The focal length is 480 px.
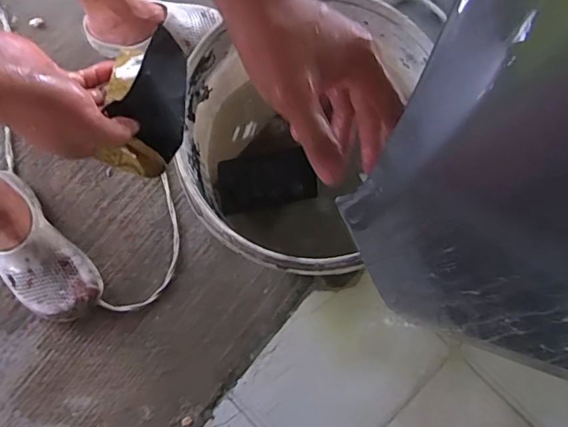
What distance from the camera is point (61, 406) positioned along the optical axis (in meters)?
0.758

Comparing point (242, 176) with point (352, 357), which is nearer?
point (242, 176)

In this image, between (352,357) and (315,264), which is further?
(352,357)

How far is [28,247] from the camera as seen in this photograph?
2.403 ft

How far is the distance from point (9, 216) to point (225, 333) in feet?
1.214

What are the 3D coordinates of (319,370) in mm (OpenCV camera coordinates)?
(57, 250, 767)

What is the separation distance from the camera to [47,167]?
83.1 cm

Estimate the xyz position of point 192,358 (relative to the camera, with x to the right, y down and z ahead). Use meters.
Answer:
(-0.146, 0.231, 0.767)

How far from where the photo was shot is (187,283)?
0.791 m

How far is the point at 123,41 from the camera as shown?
83.0 cm

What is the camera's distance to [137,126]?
384mm

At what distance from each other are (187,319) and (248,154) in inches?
12.06

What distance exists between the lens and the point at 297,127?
0.967ft

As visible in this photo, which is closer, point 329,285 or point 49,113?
point 49,113

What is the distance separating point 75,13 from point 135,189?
457mm

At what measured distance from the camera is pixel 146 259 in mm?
799

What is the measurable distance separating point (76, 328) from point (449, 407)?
60.7 cm

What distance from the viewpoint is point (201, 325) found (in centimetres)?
77.7

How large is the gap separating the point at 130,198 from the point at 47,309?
216mm

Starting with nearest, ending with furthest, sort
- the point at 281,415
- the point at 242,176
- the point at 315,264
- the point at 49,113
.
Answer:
the point at 49,113 → the point at 315,264 → the point at 242,176 → the point at 281,415

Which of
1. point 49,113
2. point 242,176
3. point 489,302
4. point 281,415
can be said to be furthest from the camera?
point 281,415

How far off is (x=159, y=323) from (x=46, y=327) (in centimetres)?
18.4

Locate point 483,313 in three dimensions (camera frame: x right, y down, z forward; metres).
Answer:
(0.159, 0.080, 0.383)
